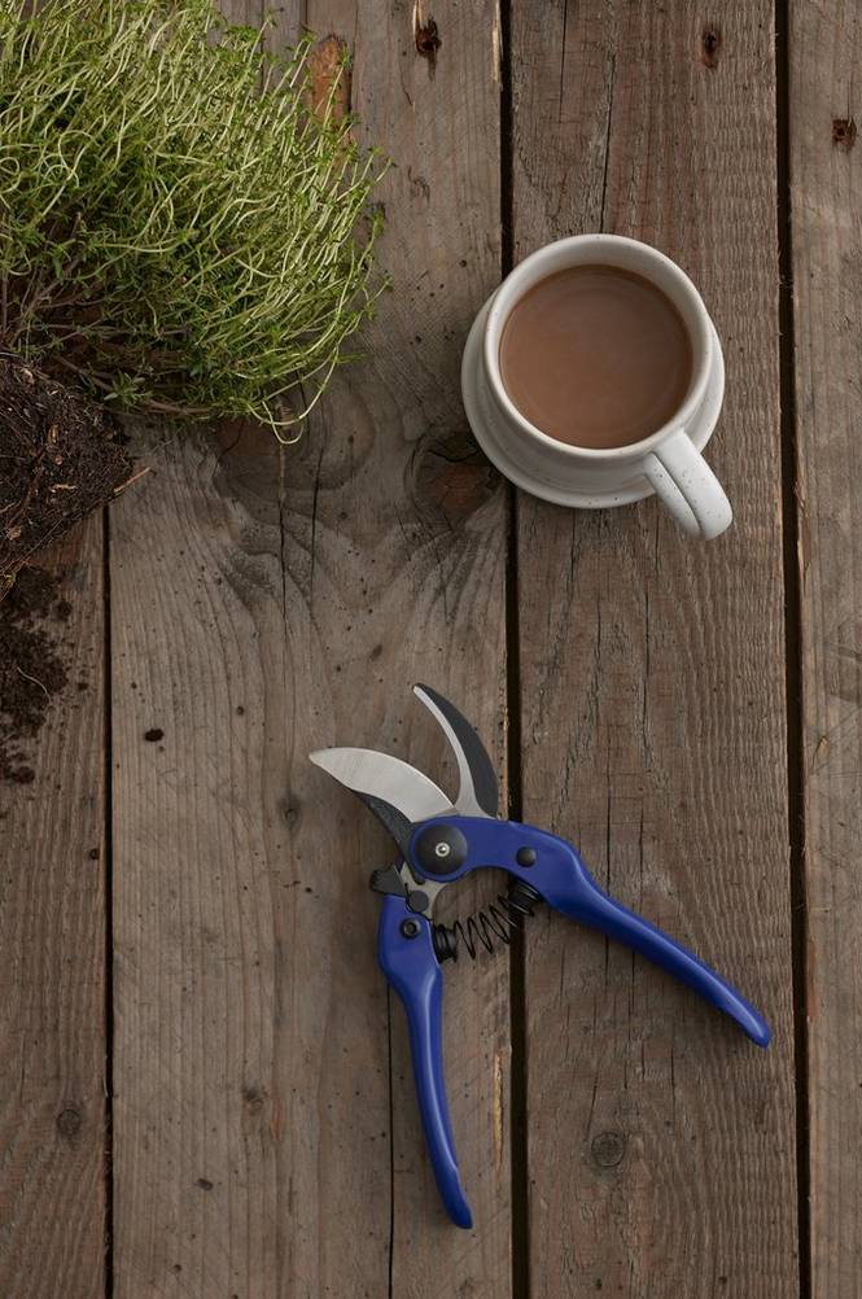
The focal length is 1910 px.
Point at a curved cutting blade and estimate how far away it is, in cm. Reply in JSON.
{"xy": [385, 787], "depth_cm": 70.6}
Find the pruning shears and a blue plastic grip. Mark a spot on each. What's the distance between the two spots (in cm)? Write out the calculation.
Pruning shears: at (447, 861), depth ≈ 69.4 cm
Blue plastic grip: at (593, 905), depth ≈ 70.1 cm
Difference in the image plane ≈ 5.6 cm
Depth difference = 70.1 − 69.4 = 0.7 cm
Straight-line distance = √(difference in the image plane² + depth difference²) = √(5.6² + 0.7²) = 5.6 cm
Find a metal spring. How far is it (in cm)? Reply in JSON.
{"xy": [488, 923], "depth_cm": 72.1}
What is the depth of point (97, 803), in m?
0.73
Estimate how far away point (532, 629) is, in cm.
73.7
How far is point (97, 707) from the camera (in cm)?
73.2
